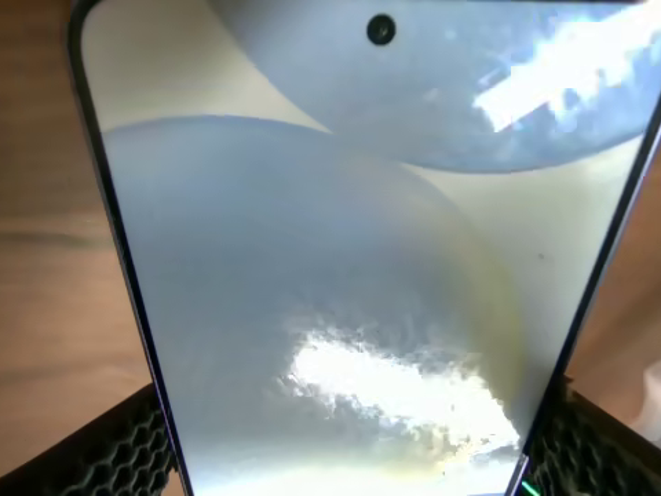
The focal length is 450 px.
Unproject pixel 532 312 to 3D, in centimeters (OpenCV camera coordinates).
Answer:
(3.3, 1.1, 7.3)

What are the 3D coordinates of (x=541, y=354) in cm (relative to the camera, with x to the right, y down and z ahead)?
(3.7, 1.9, 7.7)

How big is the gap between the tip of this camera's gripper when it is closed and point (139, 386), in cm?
14.6

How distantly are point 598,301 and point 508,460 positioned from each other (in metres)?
0.261

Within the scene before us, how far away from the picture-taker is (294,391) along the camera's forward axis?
85mm

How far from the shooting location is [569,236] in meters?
0.066

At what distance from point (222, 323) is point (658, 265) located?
1.073 feet

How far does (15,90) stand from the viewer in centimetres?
11.3

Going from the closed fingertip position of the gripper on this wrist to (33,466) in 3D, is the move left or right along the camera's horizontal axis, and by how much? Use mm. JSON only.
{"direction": "left", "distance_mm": 41}

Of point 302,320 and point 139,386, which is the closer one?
point 302,320

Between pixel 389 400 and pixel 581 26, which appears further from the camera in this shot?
pixel 389 400

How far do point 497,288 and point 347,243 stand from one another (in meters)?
0.026

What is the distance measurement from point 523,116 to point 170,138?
0.049 m

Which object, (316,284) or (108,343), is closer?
(316,284)

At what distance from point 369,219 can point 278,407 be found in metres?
0.042

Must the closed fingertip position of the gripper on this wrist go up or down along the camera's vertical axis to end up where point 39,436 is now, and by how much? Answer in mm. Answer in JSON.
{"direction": "down", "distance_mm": 54}

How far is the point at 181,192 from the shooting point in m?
0.067

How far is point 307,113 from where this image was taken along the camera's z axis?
0.204 ft

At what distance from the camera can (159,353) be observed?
0.266 feet

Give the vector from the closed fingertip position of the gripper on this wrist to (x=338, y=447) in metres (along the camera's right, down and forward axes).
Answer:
(0.001, 0.006, -0.005)

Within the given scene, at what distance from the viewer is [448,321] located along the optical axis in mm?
77

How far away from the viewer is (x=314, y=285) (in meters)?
0.075

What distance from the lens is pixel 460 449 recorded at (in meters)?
0.088

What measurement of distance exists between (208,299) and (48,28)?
8.4cm

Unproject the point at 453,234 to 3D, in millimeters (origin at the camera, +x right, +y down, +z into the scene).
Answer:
(19, -2, 69)

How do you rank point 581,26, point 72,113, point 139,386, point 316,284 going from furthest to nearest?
point 139,386 > point 72,113 > point 316,284 > point 581,26

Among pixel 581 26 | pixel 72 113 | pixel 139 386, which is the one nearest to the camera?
pixel 581 26
